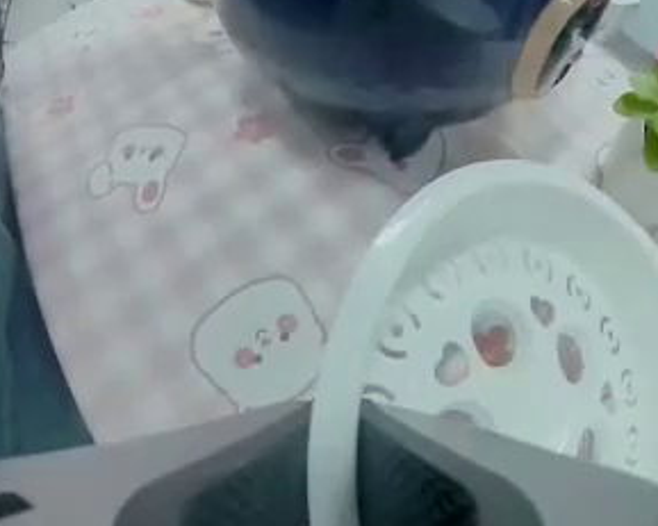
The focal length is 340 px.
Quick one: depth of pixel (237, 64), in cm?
30.1 cm
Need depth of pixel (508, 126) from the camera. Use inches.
10.7 in
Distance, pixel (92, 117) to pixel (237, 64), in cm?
15.2 cm
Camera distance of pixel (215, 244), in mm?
233 mm
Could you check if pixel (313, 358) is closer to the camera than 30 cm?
Yes
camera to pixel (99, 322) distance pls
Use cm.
21.3 cm
